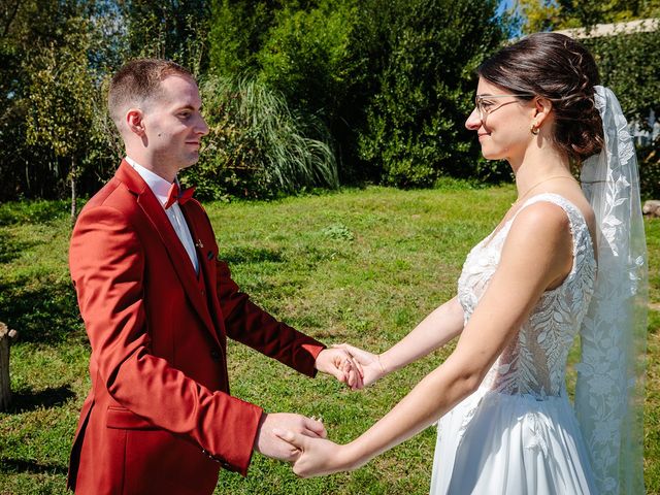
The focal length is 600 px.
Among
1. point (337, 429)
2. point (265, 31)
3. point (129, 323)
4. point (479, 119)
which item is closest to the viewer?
point (129, 323)

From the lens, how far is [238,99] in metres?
14.6

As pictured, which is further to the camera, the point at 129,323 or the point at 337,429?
the point at 337,429

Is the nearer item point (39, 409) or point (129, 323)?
point (129, 323)

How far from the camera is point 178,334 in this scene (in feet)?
6.82

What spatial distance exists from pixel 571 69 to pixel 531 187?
43 cm

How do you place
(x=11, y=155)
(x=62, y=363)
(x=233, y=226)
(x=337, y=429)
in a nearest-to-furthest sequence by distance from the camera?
(x=337, y=429), (x=62, y=363), (x=233, y=226), (x=11, y=155)

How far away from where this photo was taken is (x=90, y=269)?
1.91m

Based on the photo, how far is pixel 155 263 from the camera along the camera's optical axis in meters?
2.01

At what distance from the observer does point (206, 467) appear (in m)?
2.23

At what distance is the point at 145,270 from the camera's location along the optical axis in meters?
2.00

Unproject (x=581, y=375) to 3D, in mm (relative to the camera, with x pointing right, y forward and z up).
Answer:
(1001, 2391, -512)

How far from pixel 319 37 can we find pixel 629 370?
15.2 metres

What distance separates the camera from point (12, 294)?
23.8 ft

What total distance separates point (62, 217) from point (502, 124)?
1106cm

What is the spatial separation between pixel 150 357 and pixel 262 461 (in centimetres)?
251

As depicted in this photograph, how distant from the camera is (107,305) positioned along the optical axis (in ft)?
6.08

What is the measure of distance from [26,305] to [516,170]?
628 cm

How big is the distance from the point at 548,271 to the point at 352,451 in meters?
0.85

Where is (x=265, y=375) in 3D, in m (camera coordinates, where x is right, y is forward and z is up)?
(-0.58, 5.35, -1.15)

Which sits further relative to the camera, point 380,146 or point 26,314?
point 380,146

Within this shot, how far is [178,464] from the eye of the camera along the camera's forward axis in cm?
212

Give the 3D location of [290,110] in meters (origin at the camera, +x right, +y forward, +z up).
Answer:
(-1.04, 15.66, 3.57)
